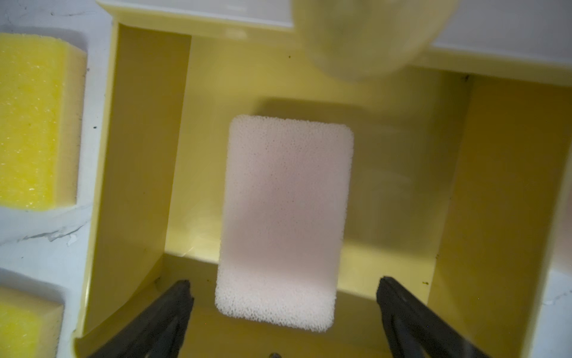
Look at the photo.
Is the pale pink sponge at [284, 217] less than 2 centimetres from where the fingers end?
No
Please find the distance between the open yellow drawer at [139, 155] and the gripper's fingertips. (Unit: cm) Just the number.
10.2
